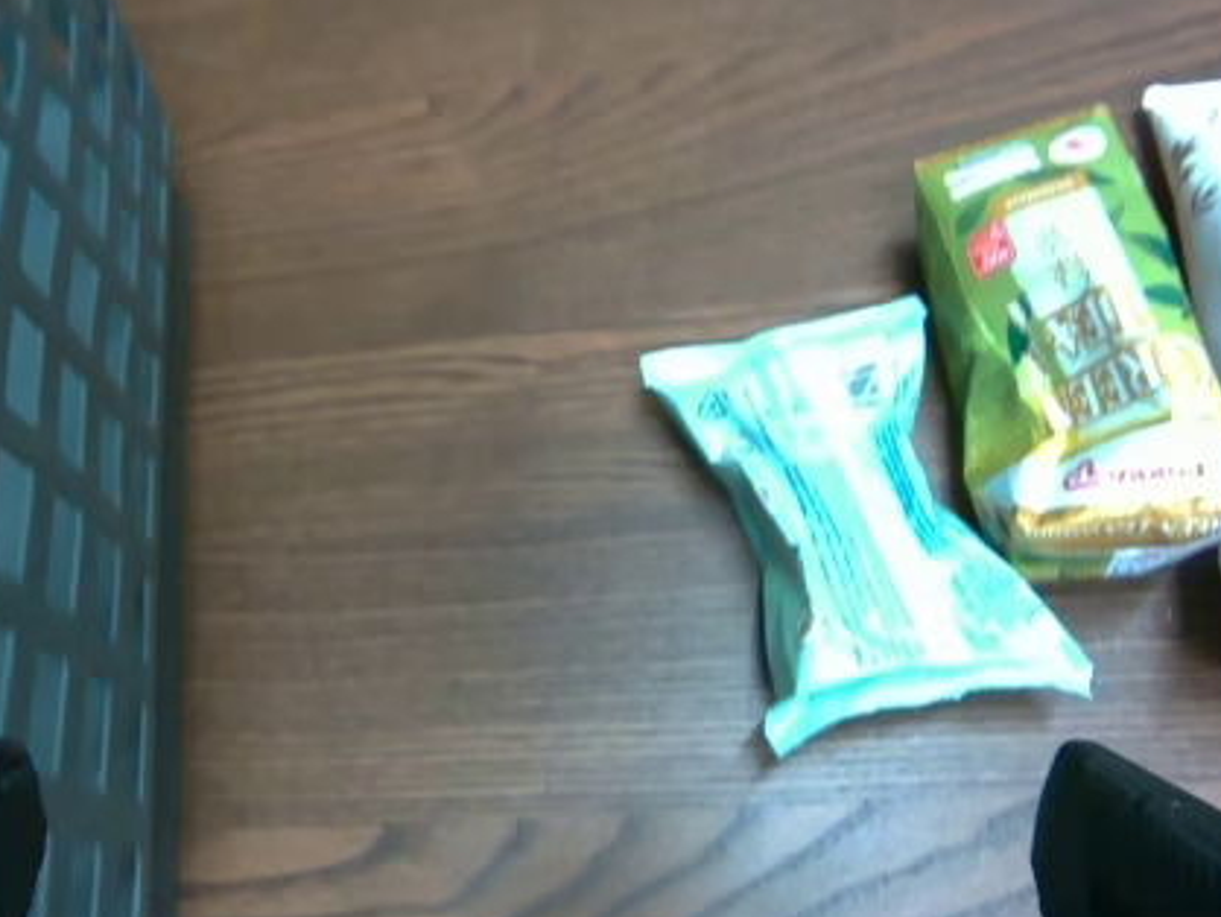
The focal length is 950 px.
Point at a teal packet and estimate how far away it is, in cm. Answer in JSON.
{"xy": [909, 626], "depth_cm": 24.0}
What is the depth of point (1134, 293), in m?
0.241
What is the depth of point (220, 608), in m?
0.313
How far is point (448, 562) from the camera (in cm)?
30.7
